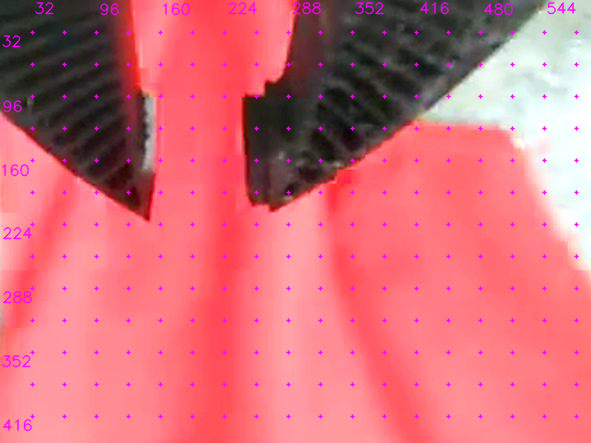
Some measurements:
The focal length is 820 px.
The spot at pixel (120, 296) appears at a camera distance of 23 cm.
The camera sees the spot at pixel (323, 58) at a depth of 10 cm.
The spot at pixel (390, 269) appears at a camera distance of 25 cm.
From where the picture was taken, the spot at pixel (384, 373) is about 24 cm away.
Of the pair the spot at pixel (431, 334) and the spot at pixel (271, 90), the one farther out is the spot at pixel (431, 334).
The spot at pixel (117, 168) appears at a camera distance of 12 cm.
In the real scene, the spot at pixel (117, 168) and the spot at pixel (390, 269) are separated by 14 cm, point to point.
